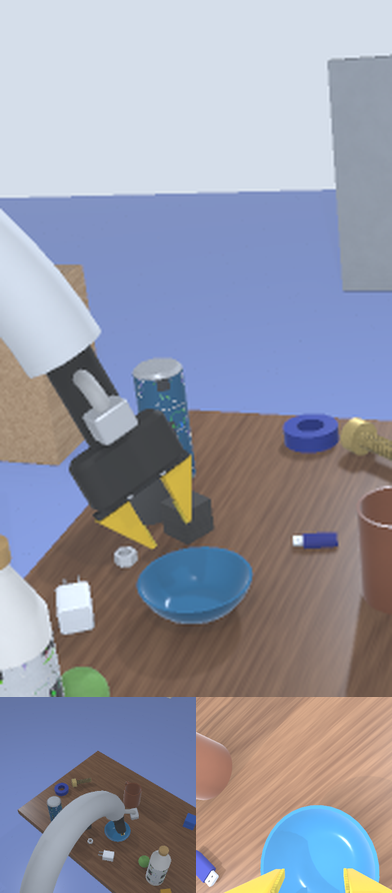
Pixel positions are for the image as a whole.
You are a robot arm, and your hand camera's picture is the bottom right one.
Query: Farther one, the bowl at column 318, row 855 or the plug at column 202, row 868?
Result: plug
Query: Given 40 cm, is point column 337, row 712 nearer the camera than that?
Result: yes
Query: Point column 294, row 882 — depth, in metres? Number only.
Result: 0.206
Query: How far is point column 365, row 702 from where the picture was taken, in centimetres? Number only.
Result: 20.9
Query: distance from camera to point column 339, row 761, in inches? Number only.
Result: 8.4
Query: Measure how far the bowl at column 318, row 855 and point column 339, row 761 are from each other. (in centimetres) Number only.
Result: 9.2
